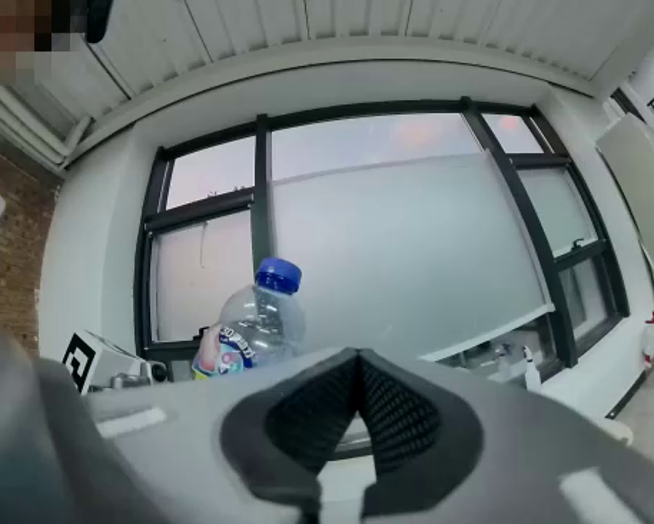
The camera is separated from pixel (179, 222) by 124cm.
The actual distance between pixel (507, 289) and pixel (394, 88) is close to 165cm.
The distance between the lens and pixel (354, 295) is 113cm.
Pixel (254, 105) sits 134cm from the camera.
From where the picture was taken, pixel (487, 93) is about 127cm away.
